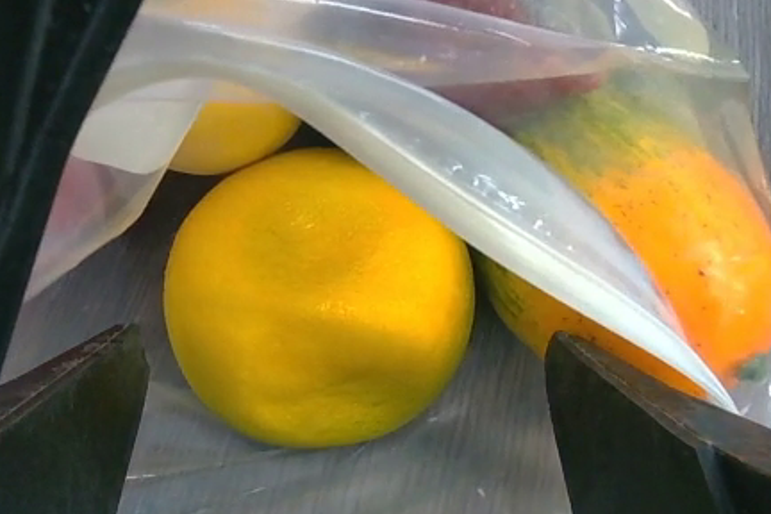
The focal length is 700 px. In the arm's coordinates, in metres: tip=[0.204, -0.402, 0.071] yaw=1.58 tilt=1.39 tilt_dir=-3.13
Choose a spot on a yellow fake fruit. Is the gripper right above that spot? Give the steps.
Yellow fake fruit: at (322, 297)
Spot straight below the gripper: (345, 343)
Gap right in the picture ~ -0.004 m
Gap up in the picture ~ 0.008 m
Picture right, in the arm's axes = (cos(yaw), sin(yaw)) = (cos(1.58), sin(1.58)) = (-0.009, 1.000)
Picture up, in the arm's axes = (-sin(yaw), cos(yaw)) = (-1.000, -0.009)
Move = gap right * picture right + gap up * picture up = -0.004 * (-0.009, 1.000) + 0.008 * (-1.000, -0.009) = (-0.008, -0.004) m
Goal = tip + move = (0.204, -0.402) + (-0.008, -0.004) = (0.196, -0.406) m
Distance to move = sqrt((-0.008)**2 + (-0.004)**2) = 0.009 m
Lined up (within 0.02 m)? 0.009 < 0.02, so yes
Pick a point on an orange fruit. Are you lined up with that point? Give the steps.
Orange fruit: at (695, 234)
Spot straight below the gripper: (345, 343)
Gap right in the picture ~ 0.074 m
Gap up in the picture ~ 0.019 m
Picture right, in the arm's axes = (cos(yaw), sin(yaw)) = (cos(1.58), sin(1.58)) = (-0.009, 1.000)
Picture up, in the arm's axes = (-sin(yaw), cos(yaw)) = (-1.000, -0.009)
Move = gap right * picture right + gap up * picture up = 0.074 * (-0.009, 1.000) + 0.019 * (-1.000, -0.009) = (-0.020, 0.074) m
Goal = tip + move = (0.204, -0.402) + (-0.020, 0.074) = (0.184, -0.328) m
Distance to move = sqrt((-0.020)**2 + 0.074**2) = 0.077 m
Lined up (within 0.02 m)? 0.077 >= 0.02, so no
